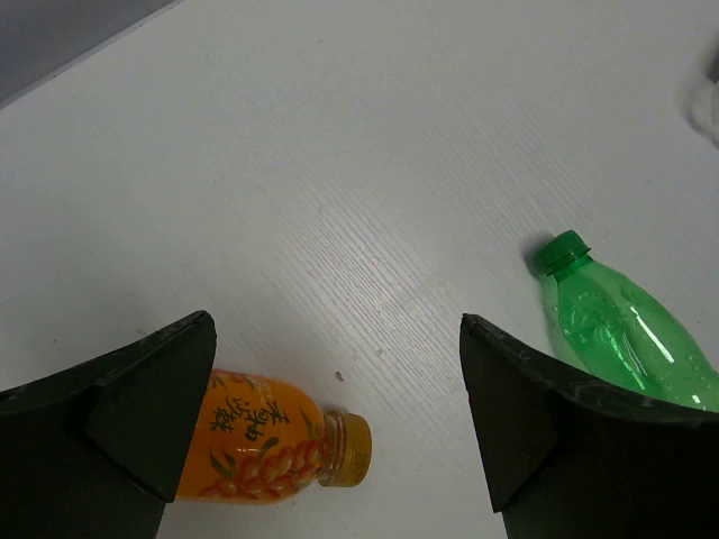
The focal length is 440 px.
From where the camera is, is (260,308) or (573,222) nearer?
(260,308)

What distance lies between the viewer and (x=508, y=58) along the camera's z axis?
0.318m

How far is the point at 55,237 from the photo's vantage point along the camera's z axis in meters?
0.255

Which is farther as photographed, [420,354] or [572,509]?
[420,354]

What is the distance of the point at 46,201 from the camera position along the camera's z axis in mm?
257

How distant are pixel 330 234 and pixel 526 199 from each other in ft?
0.464

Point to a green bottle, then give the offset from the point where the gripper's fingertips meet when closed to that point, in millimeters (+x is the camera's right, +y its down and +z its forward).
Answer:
(624, 331), offset (173, 19, 119)

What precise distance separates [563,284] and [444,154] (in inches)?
4.65

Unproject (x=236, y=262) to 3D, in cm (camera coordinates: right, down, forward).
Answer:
(-7.0, -0.7, 27.1)

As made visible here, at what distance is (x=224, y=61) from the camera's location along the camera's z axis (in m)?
0.283

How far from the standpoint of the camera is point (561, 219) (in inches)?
12.30

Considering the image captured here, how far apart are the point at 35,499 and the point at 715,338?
41.2 cm

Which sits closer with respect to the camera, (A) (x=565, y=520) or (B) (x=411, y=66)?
(A) (x=565, y=520)

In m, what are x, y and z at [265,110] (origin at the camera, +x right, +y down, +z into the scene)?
(-0.055, -0.105, 0.284)

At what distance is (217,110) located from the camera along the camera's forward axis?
27.9cm

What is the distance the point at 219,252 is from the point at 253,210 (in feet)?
0.109

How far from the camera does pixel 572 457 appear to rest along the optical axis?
7.3cm

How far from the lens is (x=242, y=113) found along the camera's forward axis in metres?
0.281
